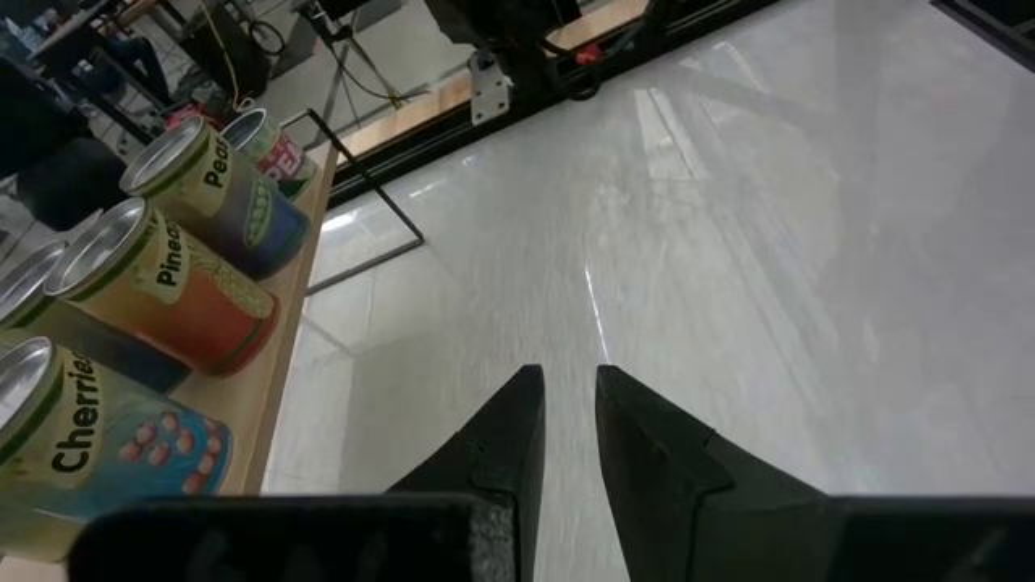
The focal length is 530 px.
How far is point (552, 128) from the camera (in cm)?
59.2
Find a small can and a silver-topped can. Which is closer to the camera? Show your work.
Small can: pixel (135, 274), depth ≈ 26.8 cm
Silver-topped can: pixel (253, 134), depth ≈ 38.8 cm
Depths: 26.8 < 38.8
Answer: small can
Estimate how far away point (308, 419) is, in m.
0.492
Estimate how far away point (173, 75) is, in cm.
371.1
